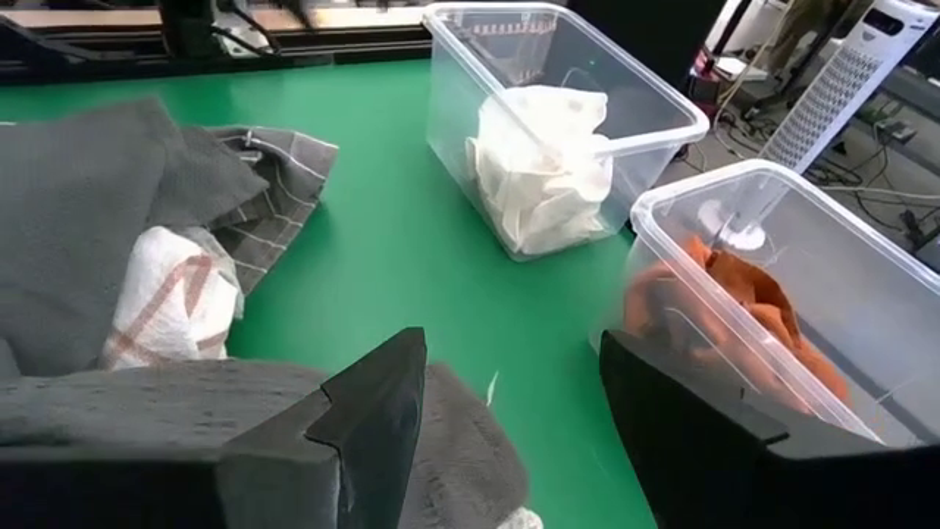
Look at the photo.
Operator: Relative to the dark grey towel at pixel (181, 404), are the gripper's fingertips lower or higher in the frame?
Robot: The gripper's fingertips are higher in the frame.
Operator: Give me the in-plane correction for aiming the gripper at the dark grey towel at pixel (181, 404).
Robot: Depth aside, aligning with the dark grey towel at pixel (181, 404) needs a move of 135 millimetres left and 69 millimetres down.
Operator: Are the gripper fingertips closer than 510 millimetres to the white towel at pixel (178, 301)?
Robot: Yes.
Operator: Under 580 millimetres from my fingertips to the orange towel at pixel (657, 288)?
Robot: Yes.
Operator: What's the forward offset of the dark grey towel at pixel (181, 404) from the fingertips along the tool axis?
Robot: The forward distance from the fingertips along the gripper's pointing direction to the dark grey towel at pixel (181, 404) is 69 millimetres.
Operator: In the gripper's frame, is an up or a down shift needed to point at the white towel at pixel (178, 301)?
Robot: In the end effector's frame, pointing straight at the white towel at pixel (178, 301) requires the gripper to move down.
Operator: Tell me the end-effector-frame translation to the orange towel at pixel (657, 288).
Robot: In the end effector's own frame, reaching the orange towel at pixel (657, 288) takes a move of 114 millimetres right, 74 millimetres down and 207 millimetres forward.
